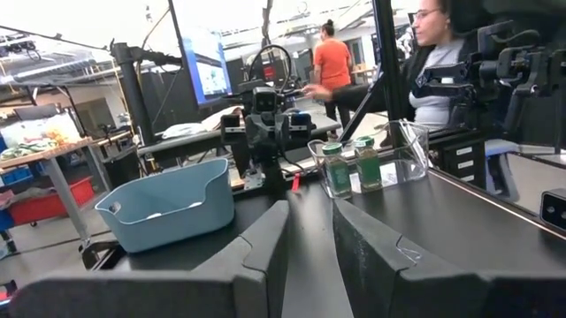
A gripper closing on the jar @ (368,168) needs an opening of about 4.7 centimetres.
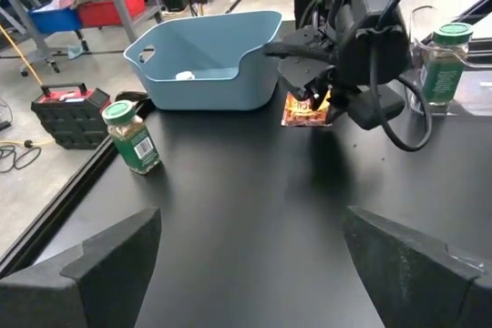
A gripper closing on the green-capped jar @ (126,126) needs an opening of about 5.1 centimetres.
